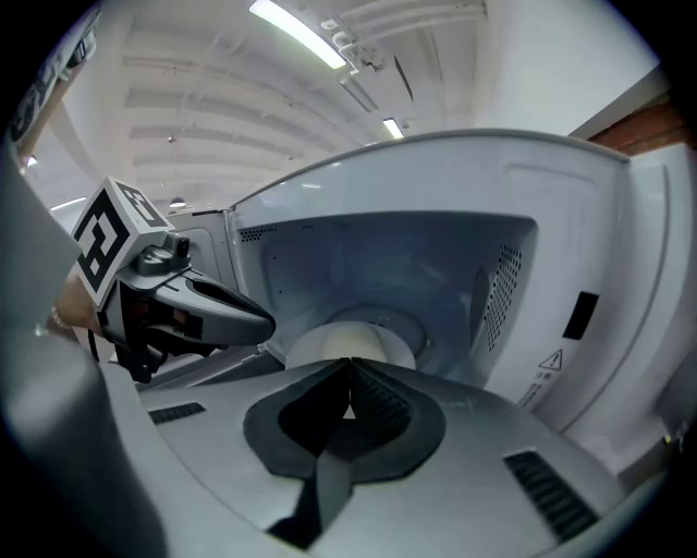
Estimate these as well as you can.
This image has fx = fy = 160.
**Question:** closer to camera: the surface at (314,293) or the surface at (456,198)?
A: the surface at (456,198)
B: the surface at (314,293)
**Answer:** A

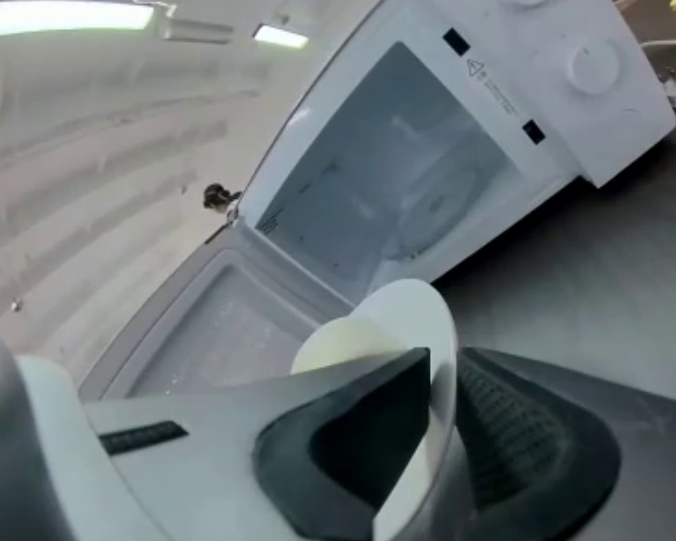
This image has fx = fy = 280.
**Question:** closer to camera: the plate at pixel (412,312) or the surface at (316,13)?
A: the surface at (316,13)
B: the plate at pixel (412,312)
**Answer:** B

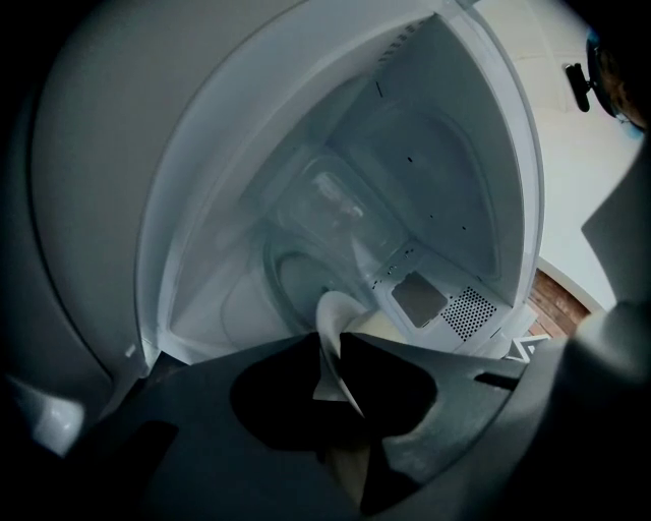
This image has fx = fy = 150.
**Question:** closer to camera: the surface at (249,336) or the surface at (406,141)?
A: the surface at (406,141)
B: the surface at (249,336)
**Answer:** B

